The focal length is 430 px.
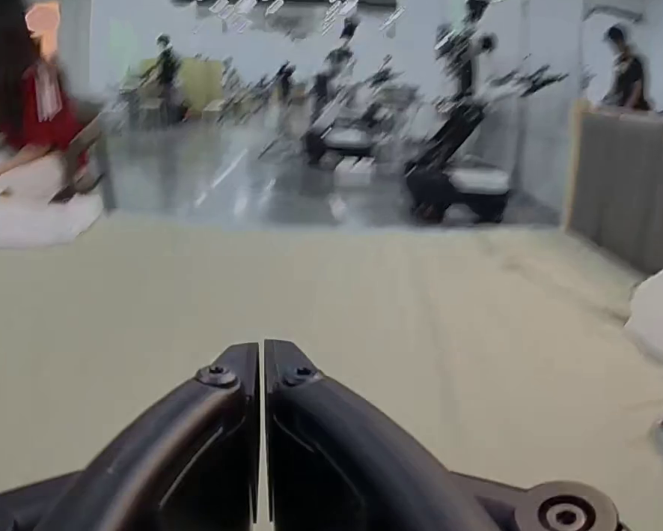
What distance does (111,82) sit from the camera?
586.9 centimetres

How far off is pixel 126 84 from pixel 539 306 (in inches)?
281.56

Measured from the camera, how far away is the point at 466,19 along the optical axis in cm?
237.5

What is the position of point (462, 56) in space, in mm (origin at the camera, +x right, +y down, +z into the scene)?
(865, -1254, 2375)

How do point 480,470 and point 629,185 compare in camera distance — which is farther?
point 629,185

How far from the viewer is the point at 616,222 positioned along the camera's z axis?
35.45 inches

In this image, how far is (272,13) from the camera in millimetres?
6231

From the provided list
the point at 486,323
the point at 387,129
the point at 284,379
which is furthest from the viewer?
the point at 387,129

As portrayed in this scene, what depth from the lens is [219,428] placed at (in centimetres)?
8.0

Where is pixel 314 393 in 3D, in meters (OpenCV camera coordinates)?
(-0.003, 0.026, 0.085)

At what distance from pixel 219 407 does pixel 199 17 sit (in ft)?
25.28

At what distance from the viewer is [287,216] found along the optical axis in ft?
8.96

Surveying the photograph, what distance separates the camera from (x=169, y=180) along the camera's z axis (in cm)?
344.2

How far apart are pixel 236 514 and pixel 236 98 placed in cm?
732.7

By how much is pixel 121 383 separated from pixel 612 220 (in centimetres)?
106.6

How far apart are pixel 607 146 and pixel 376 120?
3.55 meters

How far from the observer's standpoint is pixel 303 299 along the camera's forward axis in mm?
725

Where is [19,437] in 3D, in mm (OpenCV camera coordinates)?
(-310, 203, 351)

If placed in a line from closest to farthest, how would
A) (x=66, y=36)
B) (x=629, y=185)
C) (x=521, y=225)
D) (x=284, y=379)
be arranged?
(x=284, y=379)
(x=629, y=185)
(x=521, y=225)
(x=66, y=36)

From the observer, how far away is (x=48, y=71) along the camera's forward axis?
1096 millimetres

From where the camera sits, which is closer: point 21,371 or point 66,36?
point 21,371

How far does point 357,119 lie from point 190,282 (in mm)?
3832

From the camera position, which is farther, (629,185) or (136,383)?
(629,185)
